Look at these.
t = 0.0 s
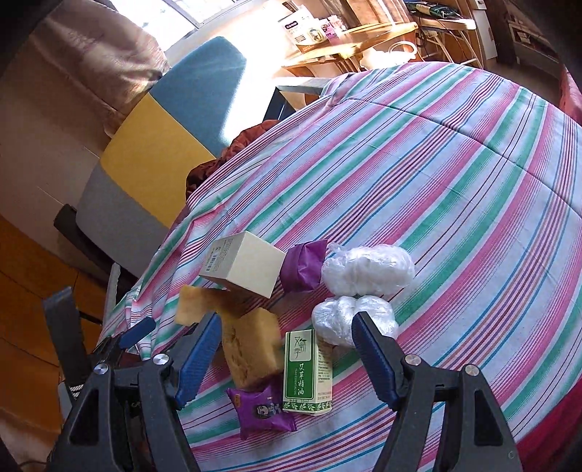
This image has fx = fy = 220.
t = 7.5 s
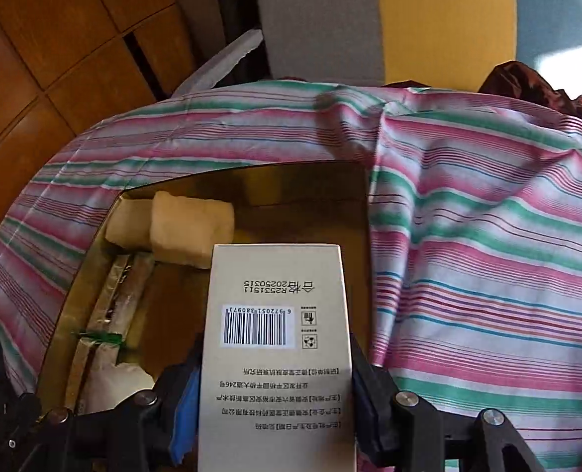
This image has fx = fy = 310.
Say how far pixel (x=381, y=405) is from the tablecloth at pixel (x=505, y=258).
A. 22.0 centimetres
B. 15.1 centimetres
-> A.
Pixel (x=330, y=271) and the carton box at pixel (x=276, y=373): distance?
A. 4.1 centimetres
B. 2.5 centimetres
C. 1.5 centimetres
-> A.
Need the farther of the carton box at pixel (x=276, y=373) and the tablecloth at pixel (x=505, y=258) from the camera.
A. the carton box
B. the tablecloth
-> B.
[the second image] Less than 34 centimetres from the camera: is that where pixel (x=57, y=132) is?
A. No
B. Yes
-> A.
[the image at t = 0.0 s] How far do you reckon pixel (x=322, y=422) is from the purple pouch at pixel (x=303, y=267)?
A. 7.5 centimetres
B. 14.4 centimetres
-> B.
